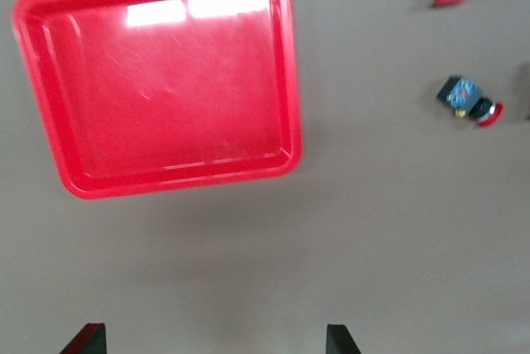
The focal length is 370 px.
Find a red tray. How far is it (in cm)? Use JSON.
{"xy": [162, 73], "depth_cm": 49.0}
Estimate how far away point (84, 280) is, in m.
0.596
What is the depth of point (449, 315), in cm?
63.1
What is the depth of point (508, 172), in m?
0.546
